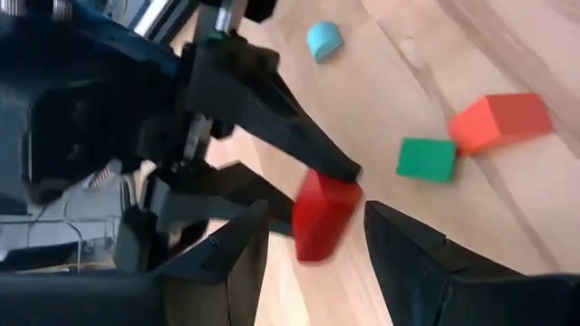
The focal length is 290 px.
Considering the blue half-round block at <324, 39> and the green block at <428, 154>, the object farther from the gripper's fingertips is the blue half-round block.
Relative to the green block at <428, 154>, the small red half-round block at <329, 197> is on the left in the image.
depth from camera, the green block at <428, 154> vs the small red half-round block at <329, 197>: farther
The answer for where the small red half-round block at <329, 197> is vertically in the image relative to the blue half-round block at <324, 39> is down.
